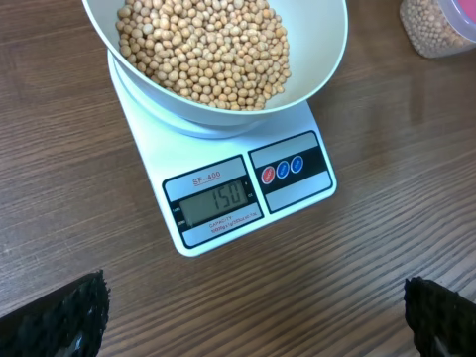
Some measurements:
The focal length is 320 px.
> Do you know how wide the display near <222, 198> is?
2.0 cm
